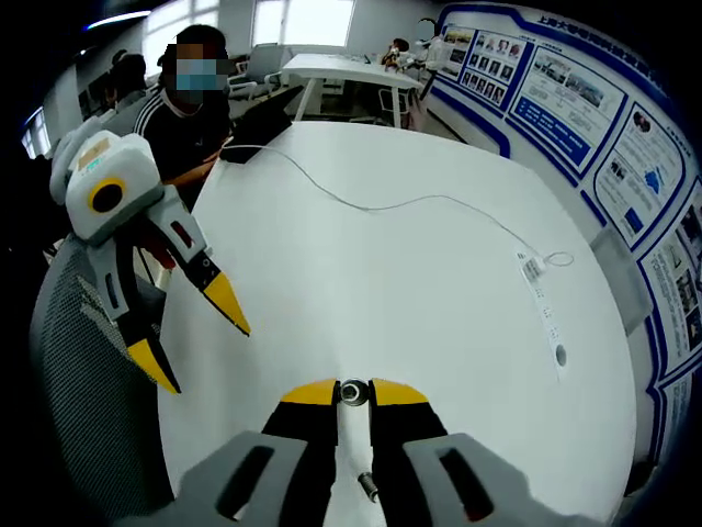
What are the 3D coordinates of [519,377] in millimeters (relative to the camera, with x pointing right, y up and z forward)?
(233, -150, 243)

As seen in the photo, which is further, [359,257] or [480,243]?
[480,243]

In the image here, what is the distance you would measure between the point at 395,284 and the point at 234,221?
0.821 ft

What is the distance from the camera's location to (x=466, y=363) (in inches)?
9.73

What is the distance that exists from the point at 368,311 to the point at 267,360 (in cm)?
12.7

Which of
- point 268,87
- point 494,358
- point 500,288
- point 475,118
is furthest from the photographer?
point 475,118

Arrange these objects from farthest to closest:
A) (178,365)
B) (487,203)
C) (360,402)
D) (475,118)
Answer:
(475,118) → (487,203) → (178,365) → (360,402)

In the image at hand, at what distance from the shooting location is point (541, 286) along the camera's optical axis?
1.140ft

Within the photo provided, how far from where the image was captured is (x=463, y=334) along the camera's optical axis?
0.268 meters

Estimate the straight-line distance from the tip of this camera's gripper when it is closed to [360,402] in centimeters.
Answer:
5.8

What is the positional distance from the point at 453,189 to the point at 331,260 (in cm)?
33.2

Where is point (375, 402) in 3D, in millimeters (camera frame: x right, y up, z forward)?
(8, -52, 81)

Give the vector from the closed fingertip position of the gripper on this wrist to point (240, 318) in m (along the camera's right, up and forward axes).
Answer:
(-0.085, 0.028, 0.023)

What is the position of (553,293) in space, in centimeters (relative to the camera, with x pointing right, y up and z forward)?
(40.5, -4.6, 34.5)

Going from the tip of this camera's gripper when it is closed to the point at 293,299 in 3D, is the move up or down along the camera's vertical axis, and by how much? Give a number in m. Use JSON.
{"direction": "up", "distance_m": 0.030}

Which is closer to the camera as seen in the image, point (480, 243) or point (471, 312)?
point (471, 312)

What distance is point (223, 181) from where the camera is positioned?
354 millimetres

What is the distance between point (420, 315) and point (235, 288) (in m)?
0.229

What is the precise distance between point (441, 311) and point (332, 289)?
0.142 metres

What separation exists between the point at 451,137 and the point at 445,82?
113.0 centimetres

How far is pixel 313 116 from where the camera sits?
7.374 feet

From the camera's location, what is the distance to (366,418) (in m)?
0.200

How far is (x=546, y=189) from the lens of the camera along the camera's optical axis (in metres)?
0.671

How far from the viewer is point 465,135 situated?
253.2 cm

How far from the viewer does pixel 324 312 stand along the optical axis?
0.257m

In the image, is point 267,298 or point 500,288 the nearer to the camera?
point 267,298

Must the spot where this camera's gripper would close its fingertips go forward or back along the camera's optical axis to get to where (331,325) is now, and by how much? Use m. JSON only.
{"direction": "forward", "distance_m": 0.124}
